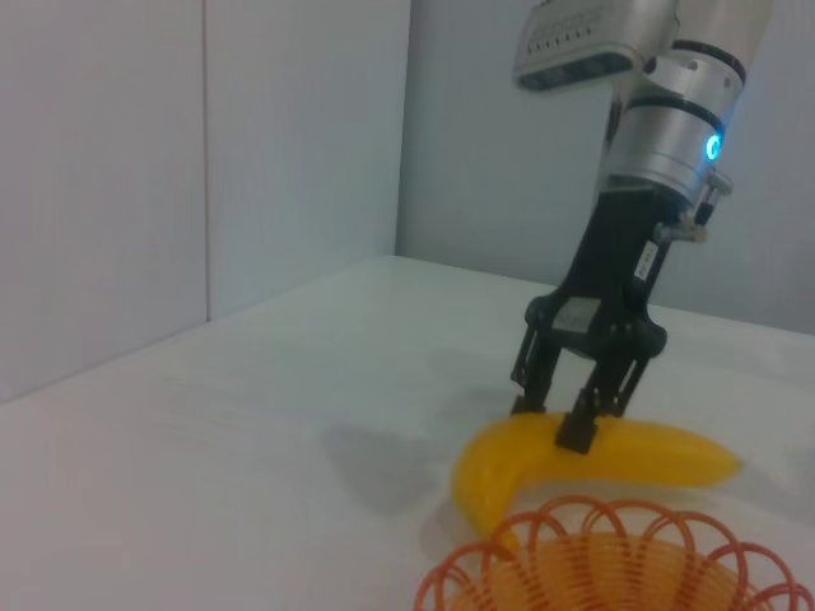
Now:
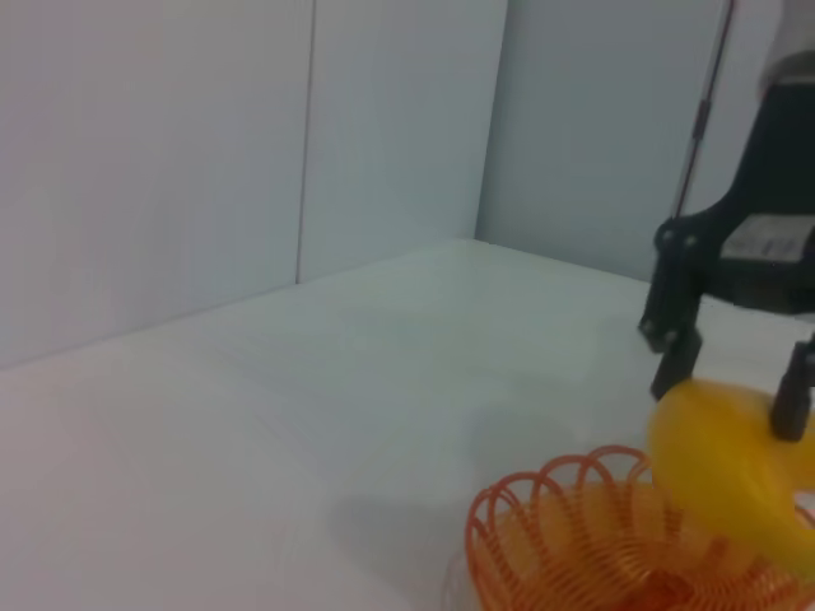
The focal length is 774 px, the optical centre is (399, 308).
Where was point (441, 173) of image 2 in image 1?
[354, 189]
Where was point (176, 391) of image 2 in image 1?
[73, 468]
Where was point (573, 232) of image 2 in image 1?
[493, 240]
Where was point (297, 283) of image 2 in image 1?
[208, 320]
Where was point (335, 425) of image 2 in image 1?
[258, 491]
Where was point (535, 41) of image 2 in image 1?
[439, 47]
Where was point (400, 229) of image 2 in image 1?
[315, 252]
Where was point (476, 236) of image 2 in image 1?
[396, 248]
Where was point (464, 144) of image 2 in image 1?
[375, 157]
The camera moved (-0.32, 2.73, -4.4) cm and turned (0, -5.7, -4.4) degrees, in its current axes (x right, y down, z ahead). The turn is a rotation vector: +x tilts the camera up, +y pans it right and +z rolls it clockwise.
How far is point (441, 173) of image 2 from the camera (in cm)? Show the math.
In image 1: (354, 189)
Lens distortion: small
Corrected for the turn = (354, 189) rotated by (0, 5.7, 4.4) degrees = (440, 189)
Shift in y = 189 - 173 = 16 px
Pixels from centre = 189 - 308 = -119 px
Depth = (focal length · move down - pixels from centre · move ahead) / shift = (774 · 2.73 - (-119) · (-4.4)) / 16 = (2113.02 - 523.6) / 16 = 1589.42 / 16 = 99.3 cm
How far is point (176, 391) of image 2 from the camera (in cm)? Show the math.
In image 1: (73, 468)
Lens distortion: small
Corrected for the turn = (73, 468) rotated by (0, 5.7, 4.4) degrees = (150, 441)
Shift in y = 441 - 391 = 50 px
Pixels from centre = 441 - 308 = 133 px
Depth = (focal length · move down - pixels from centre · move ahead) / shift = (774 · 2.73 - 133 · (-4.4)) / 50 = (2113.02 - (-585.2)) / 50 = 2698.22 / 50 = 54.0 cm
